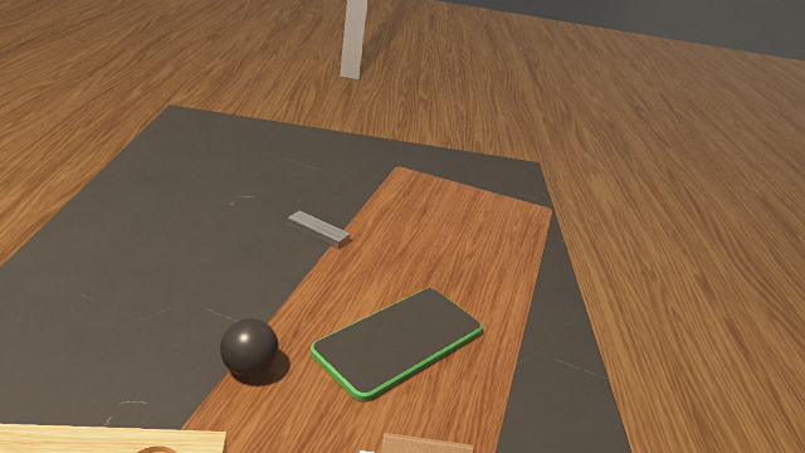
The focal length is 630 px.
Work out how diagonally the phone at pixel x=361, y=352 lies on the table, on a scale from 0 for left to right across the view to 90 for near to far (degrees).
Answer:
43°
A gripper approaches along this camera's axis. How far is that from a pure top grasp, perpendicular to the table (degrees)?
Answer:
59°
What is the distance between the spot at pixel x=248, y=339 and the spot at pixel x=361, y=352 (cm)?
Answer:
9.5 centimeters
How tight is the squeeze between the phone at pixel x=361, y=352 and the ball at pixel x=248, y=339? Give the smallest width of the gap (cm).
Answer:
3.0 centimeters
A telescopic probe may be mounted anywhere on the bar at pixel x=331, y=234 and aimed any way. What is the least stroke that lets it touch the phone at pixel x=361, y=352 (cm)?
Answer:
10.1 centimeters
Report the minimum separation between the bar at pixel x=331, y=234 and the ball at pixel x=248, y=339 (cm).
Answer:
16.3 centimeters
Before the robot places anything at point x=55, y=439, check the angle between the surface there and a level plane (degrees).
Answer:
0°
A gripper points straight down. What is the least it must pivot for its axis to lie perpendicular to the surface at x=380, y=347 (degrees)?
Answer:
0°
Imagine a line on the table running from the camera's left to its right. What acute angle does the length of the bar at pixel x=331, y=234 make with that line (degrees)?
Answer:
30°
